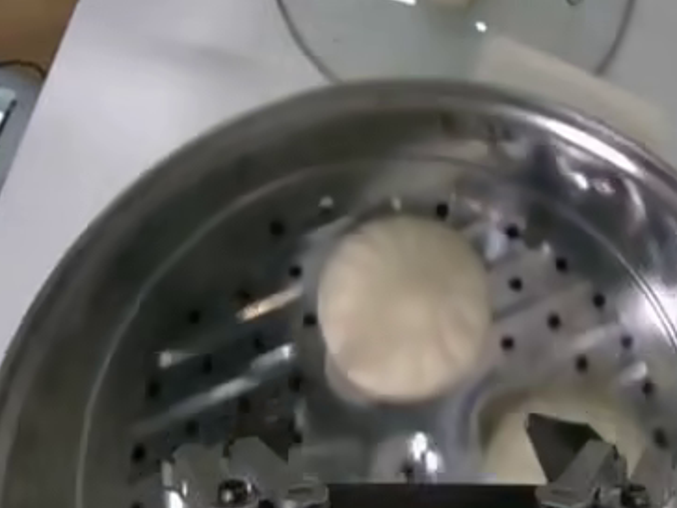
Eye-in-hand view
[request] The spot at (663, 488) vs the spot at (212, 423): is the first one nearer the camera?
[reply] yes
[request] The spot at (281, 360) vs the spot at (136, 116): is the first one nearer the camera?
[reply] yes
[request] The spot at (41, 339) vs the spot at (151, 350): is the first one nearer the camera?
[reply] yes
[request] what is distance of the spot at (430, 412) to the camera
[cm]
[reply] approx. 27.2 cm
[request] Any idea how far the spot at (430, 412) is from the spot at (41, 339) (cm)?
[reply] approx. 16.0 cm
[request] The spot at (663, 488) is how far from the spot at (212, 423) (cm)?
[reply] approx. 18.8 cm
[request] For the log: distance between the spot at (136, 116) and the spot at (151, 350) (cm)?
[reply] approx. 23.0 cm
